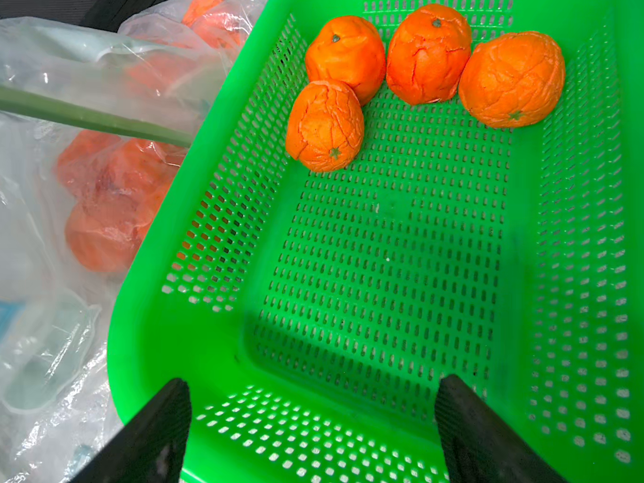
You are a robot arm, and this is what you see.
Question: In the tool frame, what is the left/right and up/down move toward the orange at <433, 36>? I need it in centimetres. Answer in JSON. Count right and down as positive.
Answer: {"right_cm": 10.1, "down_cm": -9.2}

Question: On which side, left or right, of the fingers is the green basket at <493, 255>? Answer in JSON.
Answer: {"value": "right"}

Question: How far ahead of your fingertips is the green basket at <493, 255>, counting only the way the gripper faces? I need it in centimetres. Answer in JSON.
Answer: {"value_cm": 13.8}

